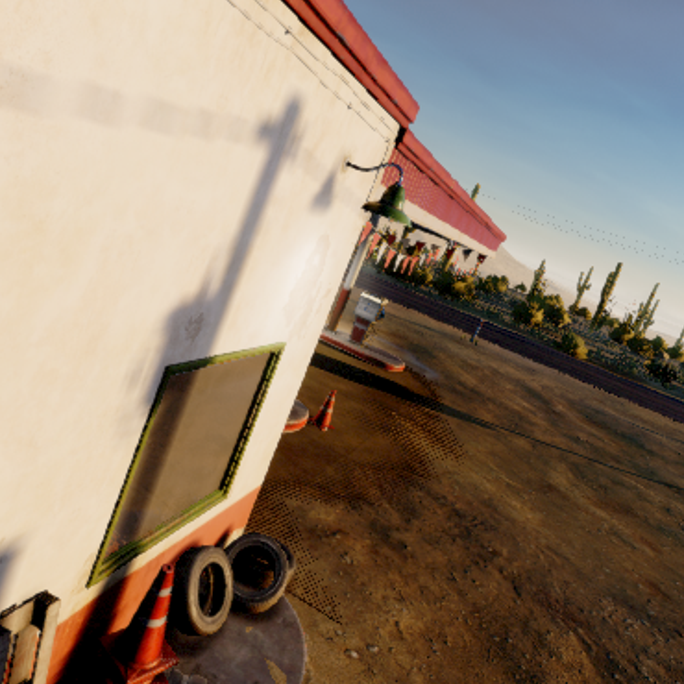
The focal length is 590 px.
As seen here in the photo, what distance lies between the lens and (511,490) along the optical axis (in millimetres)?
11637

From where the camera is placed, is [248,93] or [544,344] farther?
[544,344]

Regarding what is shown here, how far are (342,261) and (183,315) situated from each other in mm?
2488

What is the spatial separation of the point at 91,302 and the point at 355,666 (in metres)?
4.51

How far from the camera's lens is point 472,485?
36.5ft

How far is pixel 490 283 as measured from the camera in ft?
182

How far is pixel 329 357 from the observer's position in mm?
15795

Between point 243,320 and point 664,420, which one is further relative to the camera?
point 664,420

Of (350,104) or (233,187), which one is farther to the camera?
(350,104)

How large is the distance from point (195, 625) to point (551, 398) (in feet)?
57.7

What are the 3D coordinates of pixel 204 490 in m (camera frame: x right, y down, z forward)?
(-1.20, 1.25, 5.35)

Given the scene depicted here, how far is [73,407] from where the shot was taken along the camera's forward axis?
10.2 feet

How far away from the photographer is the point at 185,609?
5099 millimetres

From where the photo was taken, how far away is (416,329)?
23.6 m

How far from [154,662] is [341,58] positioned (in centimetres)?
438

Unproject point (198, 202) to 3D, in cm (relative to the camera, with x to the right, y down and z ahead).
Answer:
(-81, -80, 326)

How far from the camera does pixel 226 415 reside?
5063 millimetres

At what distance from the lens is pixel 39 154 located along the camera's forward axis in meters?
2.21

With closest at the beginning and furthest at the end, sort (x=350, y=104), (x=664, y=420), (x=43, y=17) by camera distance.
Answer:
(x=43, y=17)
(x=350, y=104)
(x=664, y=420)

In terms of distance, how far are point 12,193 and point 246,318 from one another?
238cm

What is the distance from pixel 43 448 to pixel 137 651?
6.67 feet

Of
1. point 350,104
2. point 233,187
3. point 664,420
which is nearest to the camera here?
point 233,187

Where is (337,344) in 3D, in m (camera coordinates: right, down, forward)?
(-0.13, -0.02, 17.16)
